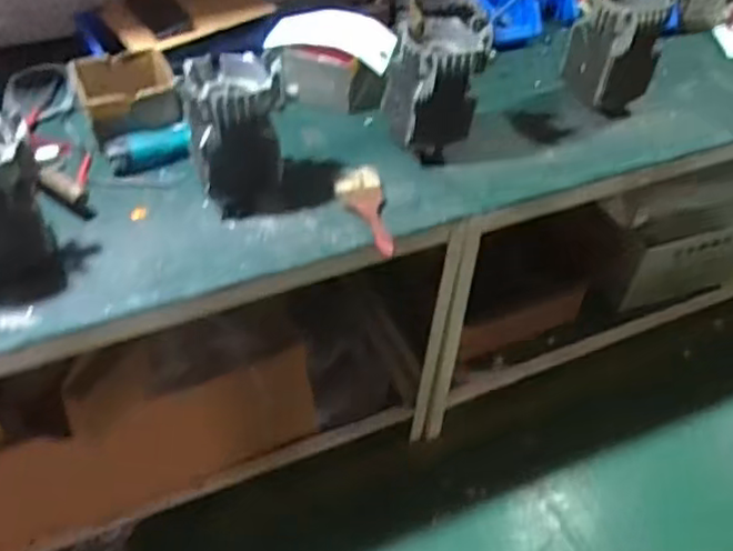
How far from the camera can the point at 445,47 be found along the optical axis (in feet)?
3.94

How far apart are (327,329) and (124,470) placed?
51.8 centimetres

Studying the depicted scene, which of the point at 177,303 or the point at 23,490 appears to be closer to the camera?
the point at 177,303

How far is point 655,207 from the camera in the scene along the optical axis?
71.29 inches

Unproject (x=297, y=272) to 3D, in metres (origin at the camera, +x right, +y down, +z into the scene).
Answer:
(-0.105, -0.004, 1.111)

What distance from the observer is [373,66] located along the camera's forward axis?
134.3 cm

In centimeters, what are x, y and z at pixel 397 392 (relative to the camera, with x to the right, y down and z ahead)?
(7.2, 27.6, 173.0)

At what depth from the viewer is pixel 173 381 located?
144.6cm

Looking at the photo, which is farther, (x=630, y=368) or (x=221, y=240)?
(x=630, y=368)

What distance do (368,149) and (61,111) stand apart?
1.859 feet

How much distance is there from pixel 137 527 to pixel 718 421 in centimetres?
140.2

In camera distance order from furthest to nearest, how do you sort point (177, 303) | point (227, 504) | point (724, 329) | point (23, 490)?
point (724, 329) → point (227, 504) → point (23, 490) → point (177, 303)

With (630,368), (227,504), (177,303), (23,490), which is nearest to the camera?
(177,303)

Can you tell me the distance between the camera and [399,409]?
67.62 inches

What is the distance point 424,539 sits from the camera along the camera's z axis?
1551 millimetres

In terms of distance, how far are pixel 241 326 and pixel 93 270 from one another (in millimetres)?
484

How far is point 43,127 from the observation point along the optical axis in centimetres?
128.1

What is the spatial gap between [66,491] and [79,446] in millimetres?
92

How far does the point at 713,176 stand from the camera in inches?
69.33

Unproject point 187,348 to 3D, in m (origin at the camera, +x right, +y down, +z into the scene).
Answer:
(-0.354, 0.143, 1.447)

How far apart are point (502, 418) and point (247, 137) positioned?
972 millimetres

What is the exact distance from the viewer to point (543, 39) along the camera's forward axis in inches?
61.58
